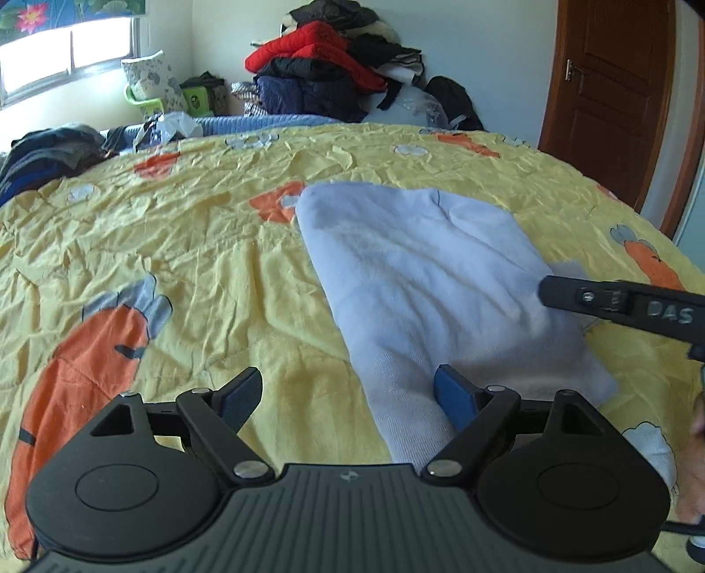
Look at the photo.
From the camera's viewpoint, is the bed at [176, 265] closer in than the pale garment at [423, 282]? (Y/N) N.
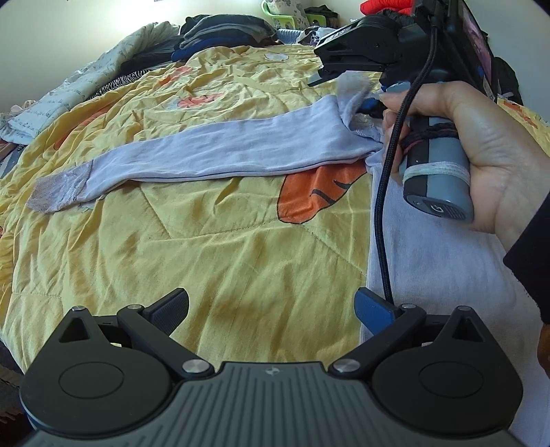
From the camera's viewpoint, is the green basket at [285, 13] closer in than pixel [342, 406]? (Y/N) N.
